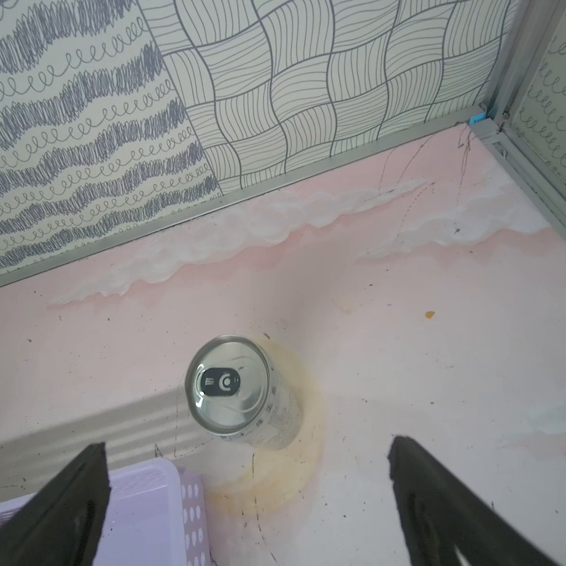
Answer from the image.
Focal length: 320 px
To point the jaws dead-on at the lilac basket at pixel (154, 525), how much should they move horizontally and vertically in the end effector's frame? 8.6 centimeters to the left, 23.3 centimeters down.
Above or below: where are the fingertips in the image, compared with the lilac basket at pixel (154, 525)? Above.
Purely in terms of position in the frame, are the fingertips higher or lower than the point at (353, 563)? Higher.
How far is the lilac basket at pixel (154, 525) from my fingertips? 26.9 centimeters.
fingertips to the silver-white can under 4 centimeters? No.
